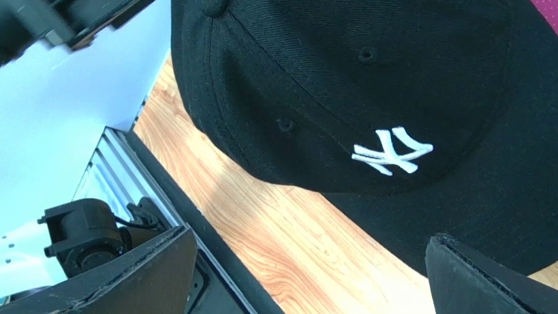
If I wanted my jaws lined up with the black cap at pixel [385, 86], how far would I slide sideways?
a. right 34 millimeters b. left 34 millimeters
a
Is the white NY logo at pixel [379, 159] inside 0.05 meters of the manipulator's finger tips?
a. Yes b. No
b
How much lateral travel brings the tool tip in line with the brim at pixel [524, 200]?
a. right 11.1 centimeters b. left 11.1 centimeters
a
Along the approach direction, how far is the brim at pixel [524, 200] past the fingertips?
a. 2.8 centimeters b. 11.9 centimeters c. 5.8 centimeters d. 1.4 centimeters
c
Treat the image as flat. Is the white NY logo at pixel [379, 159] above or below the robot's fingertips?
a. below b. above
b
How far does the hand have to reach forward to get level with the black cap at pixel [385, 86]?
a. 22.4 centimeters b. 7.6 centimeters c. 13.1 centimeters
b
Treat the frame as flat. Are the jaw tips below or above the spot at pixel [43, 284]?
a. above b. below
a
